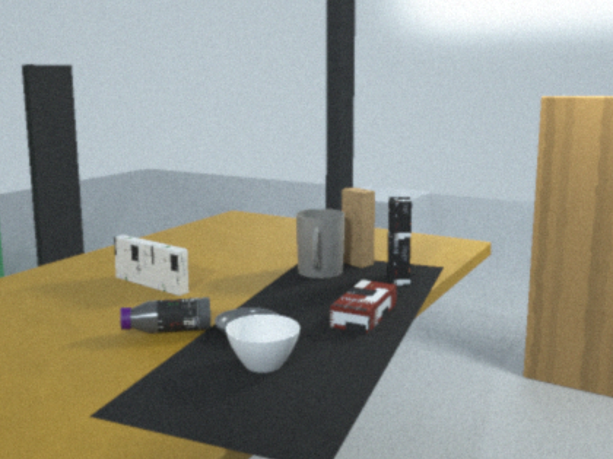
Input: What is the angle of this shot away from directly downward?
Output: 77 deg
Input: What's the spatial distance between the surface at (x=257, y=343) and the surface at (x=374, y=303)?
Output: 227 mm
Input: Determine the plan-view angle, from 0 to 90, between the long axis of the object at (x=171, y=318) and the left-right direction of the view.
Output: 12 deg
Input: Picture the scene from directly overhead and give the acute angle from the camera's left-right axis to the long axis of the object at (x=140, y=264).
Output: 36 deg
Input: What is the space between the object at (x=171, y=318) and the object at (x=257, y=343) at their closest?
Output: 77 mm
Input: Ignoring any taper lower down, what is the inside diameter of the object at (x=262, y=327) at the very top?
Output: 85 mm
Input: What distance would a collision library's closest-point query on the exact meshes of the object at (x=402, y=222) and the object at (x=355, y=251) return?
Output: 59 mm
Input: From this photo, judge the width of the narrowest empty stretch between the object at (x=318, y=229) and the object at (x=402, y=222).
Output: 75 mm
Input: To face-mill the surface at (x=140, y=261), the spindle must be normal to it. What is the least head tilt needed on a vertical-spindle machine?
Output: 90 deg
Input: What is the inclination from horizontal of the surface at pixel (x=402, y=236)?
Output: 90 deg
